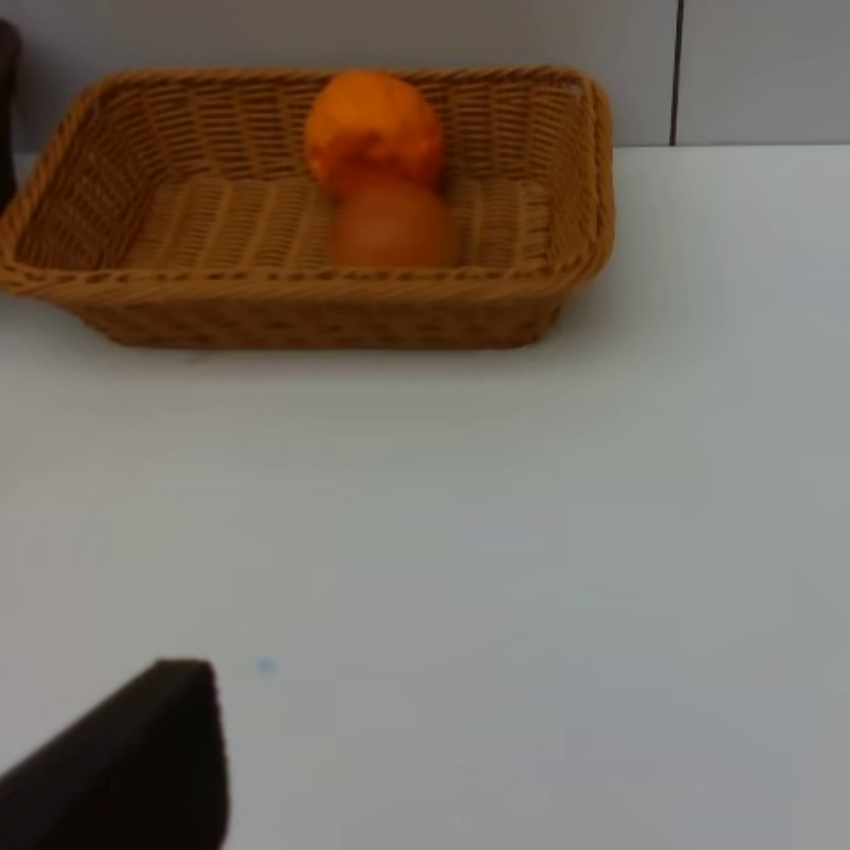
What is the forward (approach-axis) distance from the jaw tips to the red-orange fruit at column 395, row 225? ~17.0 inches
Sighting down the gripper, is the red-orange fruit at column 395, row 225 within 2 inches of that line? No
